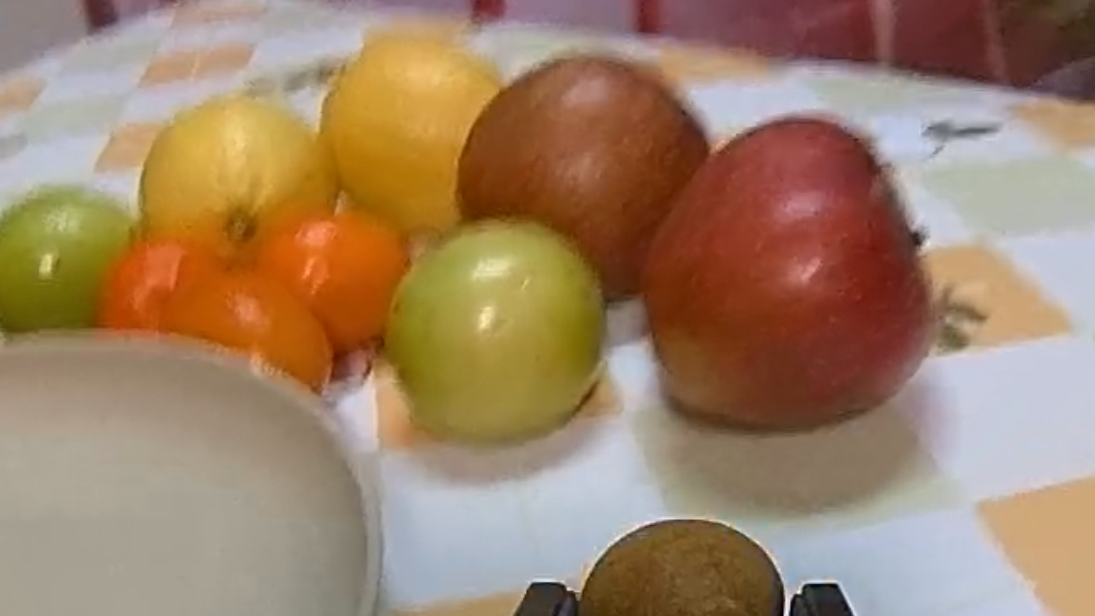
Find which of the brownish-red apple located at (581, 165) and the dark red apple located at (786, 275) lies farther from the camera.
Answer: the brownish-red apple
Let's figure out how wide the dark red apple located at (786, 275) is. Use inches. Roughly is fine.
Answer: about 2 inches
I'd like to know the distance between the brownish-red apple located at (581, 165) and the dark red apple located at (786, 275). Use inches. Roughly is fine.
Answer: about 3 inches
